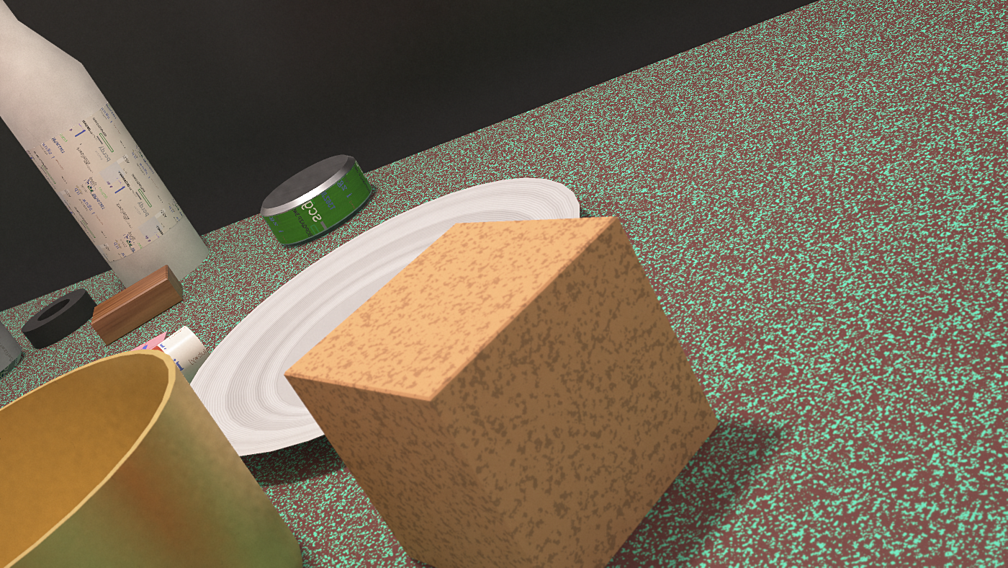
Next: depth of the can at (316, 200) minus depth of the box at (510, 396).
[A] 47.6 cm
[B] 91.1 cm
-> A
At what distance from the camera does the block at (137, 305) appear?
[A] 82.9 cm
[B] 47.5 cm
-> A
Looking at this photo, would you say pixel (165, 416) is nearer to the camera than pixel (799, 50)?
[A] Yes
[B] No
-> A
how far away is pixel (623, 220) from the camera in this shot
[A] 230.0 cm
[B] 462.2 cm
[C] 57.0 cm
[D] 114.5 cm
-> C
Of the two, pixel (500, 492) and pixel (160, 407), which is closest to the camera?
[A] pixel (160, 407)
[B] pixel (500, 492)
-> B
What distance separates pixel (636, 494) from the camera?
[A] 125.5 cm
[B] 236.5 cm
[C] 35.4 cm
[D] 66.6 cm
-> C
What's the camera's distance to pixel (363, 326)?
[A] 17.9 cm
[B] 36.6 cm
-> B
